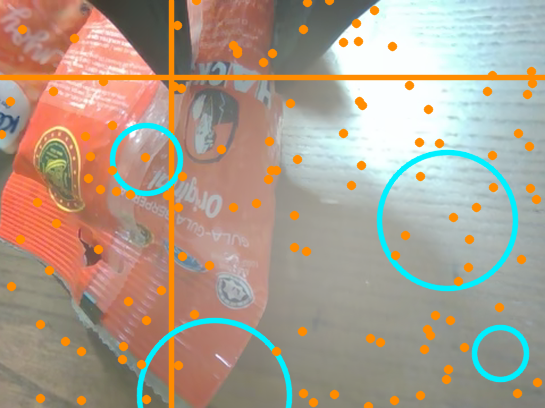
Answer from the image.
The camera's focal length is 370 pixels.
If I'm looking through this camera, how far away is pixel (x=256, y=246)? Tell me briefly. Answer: About 85 mm from the camera.
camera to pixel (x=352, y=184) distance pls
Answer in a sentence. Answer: Pixel (x=352, y=184) sits about 115 mm away.
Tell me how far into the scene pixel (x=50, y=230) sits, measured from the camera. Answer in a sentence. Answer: That's 120 mm.
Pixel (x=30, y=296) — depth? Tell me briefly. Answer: 122 mm.
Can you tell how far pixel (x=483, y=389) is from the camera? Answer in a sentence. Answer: It's about 92 mm away.
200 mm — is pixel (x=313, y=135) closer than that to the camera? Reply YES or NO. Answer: YES
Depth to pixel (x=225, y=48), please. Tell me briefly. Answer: Around 80 mm.
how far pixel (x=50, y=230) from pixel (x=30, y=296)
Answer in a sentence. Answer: I'd say 25 mm.
